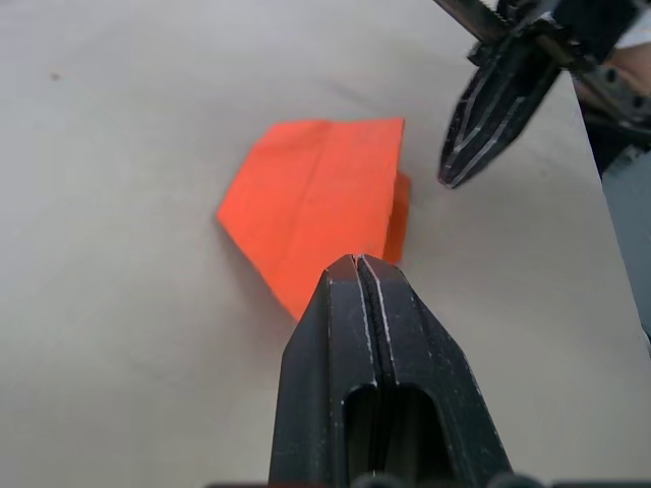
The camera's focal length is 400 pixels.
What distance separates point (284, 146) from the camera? Close to 207 mm.
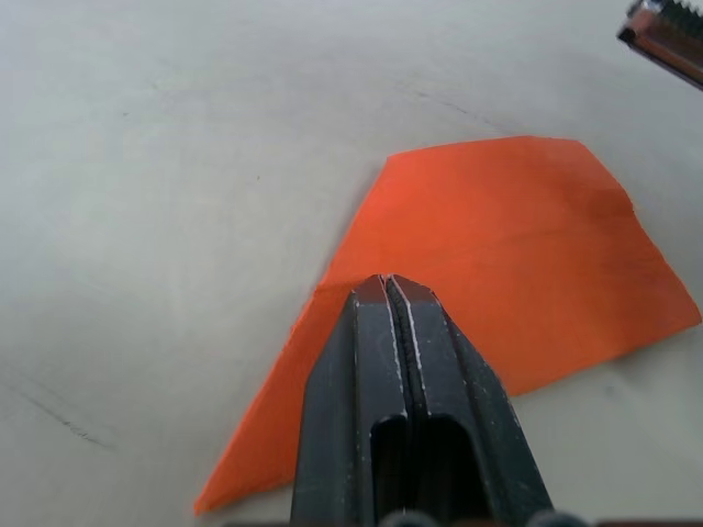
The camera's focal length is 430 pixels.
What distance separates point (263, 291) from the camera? Close to 104 mm.
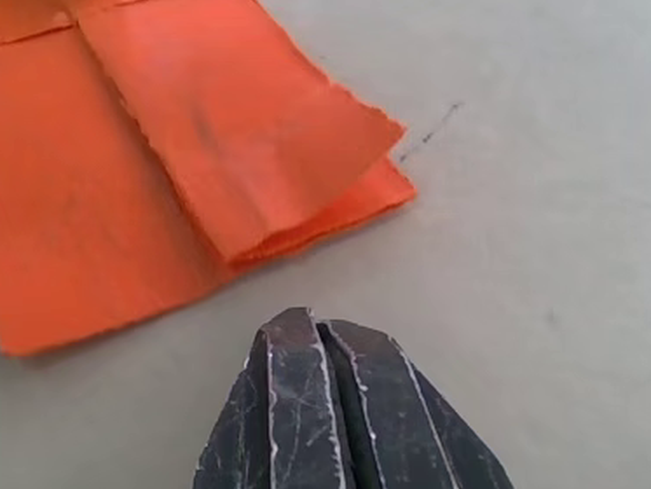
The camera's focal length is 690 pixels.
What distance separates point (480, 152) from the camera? Close to 132 mm.
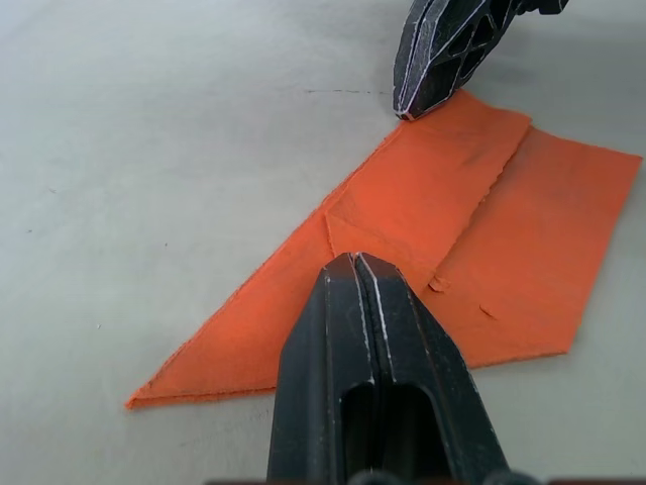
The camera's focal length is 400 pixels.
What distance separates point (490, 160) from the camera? Close to 128 mm.
